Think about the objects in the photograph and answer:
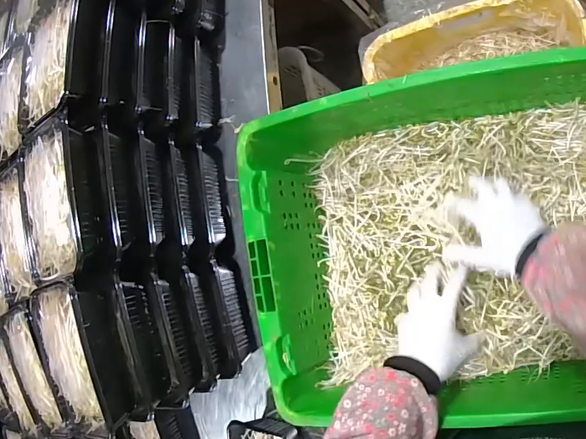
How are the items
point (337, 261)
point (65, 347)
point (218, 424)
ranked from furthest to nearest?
point (218, 424) → point (337, 261) → point (65, 347)

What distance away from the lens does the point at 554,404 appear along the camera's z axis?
0.395 metres

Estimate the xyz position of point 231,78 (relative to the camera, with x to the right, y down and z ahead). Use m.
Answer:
(-0.111, -0.233, 0.695)

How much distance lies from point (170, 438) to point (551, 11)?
3.556 feet

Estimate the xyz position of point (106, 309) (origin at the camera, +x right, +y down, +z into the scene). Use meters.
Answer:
(-0.230, 0.096, 0.484)

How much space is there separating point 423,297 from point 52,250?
0.452 meters

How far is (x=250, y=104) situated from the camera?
67.0 cm

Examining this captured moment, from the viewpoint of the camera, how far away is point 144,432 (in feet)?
2.440

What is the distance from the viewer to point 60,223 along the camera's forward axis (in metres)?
0.446

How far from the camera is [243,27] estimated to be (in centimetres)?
68.7

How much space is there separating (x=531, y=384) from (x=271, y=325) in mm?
339

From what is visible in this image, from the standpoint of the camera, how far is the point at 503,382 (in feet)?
1.564

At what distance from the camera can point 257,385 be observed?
0.676 metres

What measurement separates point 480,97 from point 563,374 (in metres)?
0.373

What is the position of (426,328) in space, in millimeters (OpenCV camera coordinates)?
(152, 126, 474)

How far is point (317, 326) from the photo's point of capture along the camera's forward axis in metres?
0.598

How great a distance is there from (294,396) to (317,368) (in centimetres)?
7.9

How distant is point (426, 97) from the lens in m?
0.497

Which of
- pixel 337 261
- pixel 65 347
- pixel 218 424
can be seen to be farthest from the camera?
pixel 218 424

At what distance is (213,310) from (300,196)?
8.15 inches

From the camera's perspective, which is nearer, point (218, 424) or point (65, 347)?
point (65, 347)

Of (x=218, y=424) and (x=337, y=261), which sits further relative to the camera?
(x=218, y=424)
